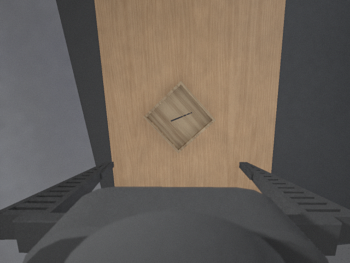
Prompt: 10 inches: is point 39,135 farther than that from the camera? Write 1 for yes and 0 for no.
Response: 1

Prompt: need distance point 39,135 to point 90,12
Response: The distance is about 18.8 inches.

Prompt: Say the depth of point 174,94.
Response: Approximately 16.0 inches.

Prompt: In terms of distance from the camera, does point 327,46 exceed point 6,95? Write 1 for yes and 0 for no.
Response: 0

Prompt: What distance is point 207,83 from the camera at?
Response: Close to 15.9 inches.

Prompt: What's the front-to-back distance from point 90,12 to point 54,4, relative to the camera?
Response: About 16.9 inches further away.

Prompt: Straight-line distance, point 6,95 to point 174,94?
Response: I get 20.5 inches.

